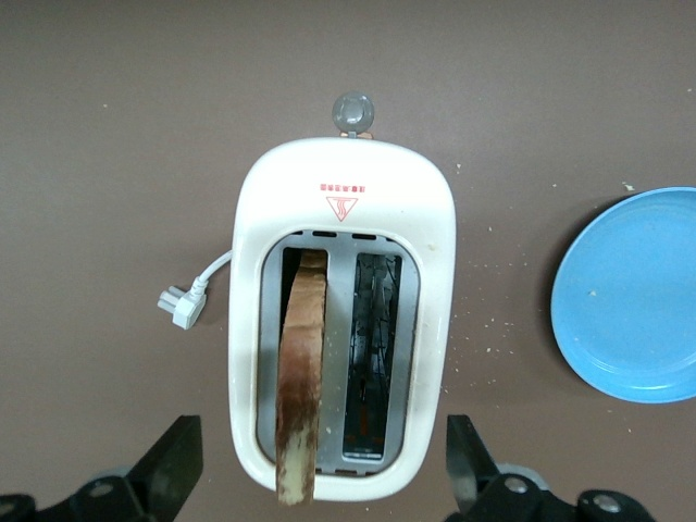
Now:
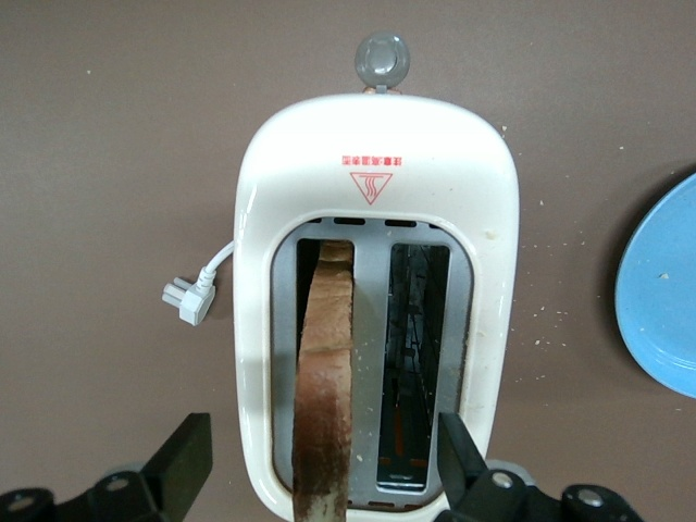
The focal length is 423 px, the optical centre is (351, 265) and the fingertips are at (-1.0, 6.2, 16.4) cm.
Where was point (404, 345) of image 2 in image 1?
[370, 346]
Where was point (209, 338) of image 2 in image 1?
[198, 343]
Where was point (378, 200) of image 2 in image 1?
[347, 218]
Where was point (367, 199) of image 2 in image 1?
[338, 217]
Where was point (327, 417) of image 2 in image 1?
[303, 372]
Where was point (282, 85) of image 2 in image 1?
[274, 127]
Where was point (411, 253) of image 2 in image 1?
[377, 267]
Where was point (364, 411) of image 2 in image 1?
[333, 389]
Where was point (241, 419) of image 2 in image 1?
[231, 409]
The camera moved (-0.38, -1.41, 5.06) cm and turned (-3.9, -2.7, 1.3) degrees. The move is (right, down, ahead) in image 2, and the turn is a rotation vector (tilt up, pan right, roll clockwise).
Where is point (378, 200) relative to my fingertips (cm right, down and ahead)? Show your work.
In image 1: (347, 218)
Lens distortion: small, but there's too little parallax to triangulate reliably
Depth by eye ≈ 17.4 cm
Right of the camera = (x - centre x) × depth / focal length = (378 - 351) × 17.4 / 423 = 1.1 cm
Down from the camera = (y - centre y) × depth / focal length = (200 - 265) × 17.4 / 423 = -2.7 cm
From the fingertips = (right, down, depth) - fingertips = (1.1, -2.7, 17.4) - (-1.0, 6.2, 16.4) = (2.1, -8.9, 1.0) cm
Between the fingers? no
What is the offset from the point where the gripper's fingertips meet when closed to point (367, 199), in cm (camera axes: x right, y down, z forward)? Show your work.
In image 1: (338, 217)
Lens distortion: small
With the camera's turn undone = (338, 217) rotated by (3.9, 2.7, -1.3) degrees = (356, 188)
Disparity in x = 356 - 367 = -11 px
Pixels from centre = 356 - 351 = 5 px
Depth = (focal length × move right - pixels from centre × move ahead) / disparity = (423 × (-0.38) - 5 × 5.06) / (-11) = (-160.74 - 25.3) / (-11) = -186.04 / (-11) = 16.9 cm
Right of the camera = (x - centre x) × depth / focal length = (367 - 351) × 16.9 / 423 = 0.6 cm
Down from the camera = (y - centre y) × depth / focal length = (199 - 265) × 16.9 / 423 = -2.6 cm
From the fingertips = (right, down, depth) - fingertips = (0.6, -2.6, 16.9) - (-1.0, 6.2, 16.4) = (1.6, -8.8, 0.5) cm
Between the fingers? no
